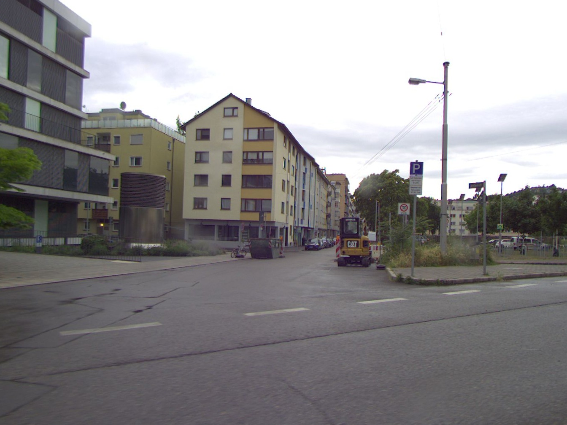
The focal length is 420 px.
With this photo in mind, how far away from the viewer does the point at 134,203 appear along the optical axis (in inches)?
1182

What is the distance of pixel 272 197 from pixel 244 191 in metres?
3.59

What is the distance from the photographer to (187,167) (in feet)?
169

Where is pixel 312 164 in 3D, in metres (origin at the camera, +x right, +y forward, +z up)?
(5.14, 74.56, 8.26)

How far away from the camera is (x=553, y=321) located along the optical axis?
7012 mm

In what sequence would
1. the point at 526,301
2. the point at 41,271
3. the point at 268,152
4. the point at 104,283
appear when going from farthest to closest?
the point at 268,152 > the point at 41,271 > the point at 104,283 > the point at 526,301

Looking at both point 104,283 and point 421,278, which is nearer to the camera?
point 104,283

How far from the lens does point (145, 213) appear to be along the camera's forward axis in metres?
30.2

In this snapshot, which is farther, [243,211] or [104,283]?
[243,211]

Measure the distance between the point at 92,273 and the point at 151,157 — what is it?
4311 centimetres

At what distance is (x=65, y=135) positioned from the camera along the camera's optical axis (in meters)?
35.0

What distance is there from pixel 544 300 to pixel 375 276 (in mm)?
5126

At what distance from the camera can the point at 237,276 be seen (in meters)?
13.1

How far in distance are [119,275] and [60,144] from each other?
22.6m

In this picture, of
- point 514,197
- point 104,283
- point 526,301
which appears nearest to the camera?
point 526,301

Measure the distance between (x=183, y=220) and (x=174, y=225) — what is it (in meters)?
2.86

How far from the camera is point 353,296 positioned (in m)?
9.54

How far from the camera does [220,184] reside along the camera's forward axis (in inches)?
1992

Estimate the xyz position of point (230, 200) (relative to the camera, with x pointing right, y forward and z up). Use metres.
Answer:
(-6.44, 50.20, 1.39)

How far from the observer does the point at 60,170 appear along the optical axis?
30905 mm

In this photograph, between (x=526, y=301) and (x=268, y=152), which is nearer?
(x=526, y=301)

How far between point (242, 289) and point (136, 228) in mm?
22045

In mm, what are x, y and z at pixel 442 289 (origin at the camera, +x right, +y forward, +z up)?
(4102, 10844, -1912)
